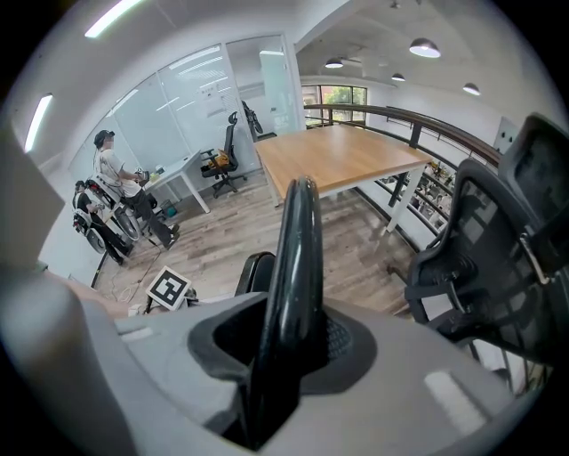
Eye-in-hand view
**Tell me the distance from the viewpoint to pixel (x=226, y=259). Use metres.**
1.258

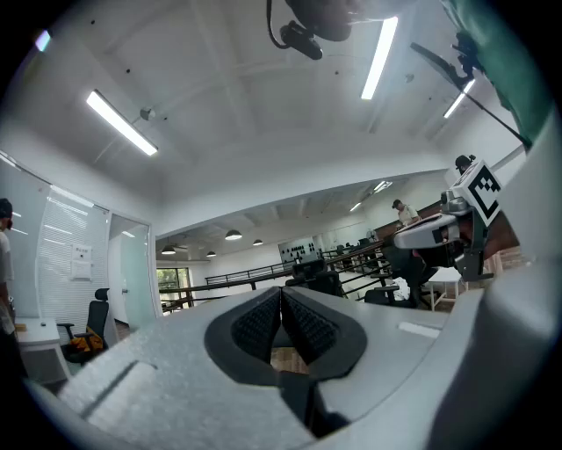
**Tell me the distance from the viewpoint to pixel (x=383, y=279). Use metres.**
1.388

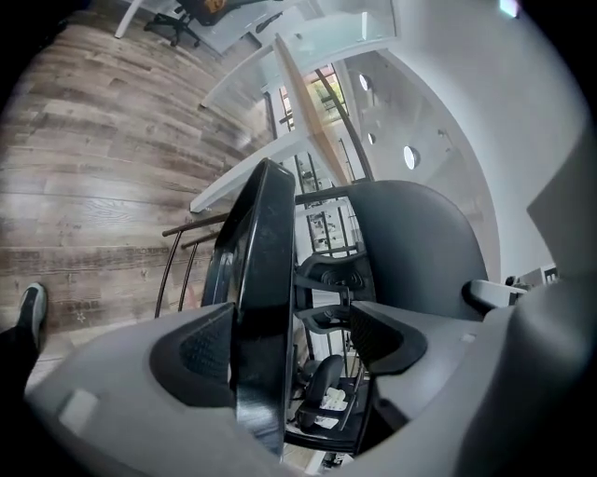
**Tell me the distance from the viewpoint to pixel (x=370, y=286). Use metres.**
0.630

